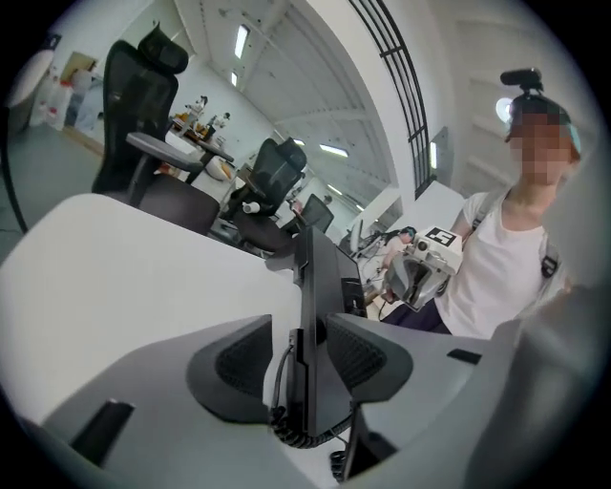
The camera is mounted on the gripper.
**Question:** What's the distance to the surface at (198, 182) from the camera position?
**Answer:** 7.2 feet

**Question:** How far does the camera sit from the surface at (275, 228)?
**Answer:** 4.2 feet

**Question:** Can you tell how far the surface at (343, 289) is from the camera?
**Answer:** 0.5 feet

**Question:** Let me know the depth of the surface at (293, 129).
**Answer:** 13.8 feet

